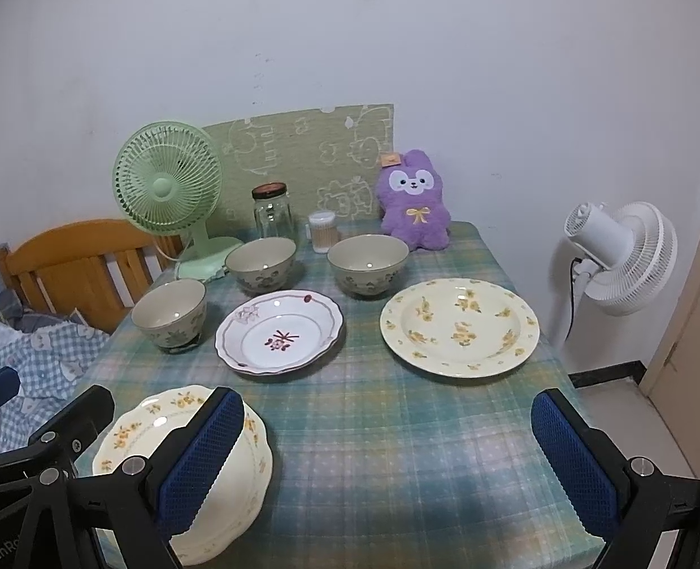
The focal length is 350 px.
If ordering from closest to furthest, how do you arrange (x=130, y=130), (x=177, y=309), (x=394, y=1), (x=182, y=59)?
(x=177, y=309), (x=394, y=1), (x=182, y=59), (x=130, y=130)

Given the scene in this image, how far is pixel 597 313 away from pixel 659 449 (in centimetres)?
60.8

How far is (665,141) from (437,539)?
1.08 meters

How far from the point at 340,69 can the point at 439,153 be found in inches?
11.18

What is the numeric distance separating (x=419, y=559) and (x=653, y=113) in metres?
1.08

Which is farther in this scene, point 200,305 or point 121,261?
point 121,261

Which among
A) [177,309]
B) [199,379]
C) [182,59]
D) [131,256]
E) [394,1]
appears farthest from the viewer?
[131,256]

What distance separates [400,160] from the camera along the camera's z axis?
685 millimetres

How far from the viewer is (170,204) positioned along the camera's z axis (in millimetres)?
537

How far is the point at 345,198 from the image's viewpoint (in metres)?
0.77

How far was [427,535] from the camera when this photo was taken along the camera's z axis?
0.23 meters

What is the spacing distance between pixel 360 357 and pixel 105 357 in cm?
42.4

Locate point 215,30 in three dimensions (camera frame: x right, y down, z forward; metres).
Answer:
(-0.310, -0.548, 0.570)

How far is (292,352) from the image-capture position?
1.444ft

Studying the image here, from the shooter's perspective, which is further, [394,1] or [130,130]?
[130,130]

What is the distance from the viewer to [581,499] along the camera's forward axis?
6.3 cm

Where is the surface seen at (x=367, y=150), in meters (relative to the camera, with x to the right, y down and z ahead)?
(0.033, -0.290, 0.715)

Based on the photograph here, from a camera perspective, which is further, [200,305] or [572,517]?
[200,305]

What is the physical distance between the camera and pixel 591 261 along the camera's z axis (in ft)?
2.12

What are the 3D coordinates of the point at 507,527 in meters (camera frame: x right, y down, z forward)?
(0.127, 0.206, 0.219)

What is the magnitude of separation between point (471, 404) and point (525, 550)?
17.4 centimetres

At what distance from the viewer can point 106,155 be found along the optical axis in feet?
2.32

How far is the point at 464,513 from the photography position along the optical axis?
240 mm
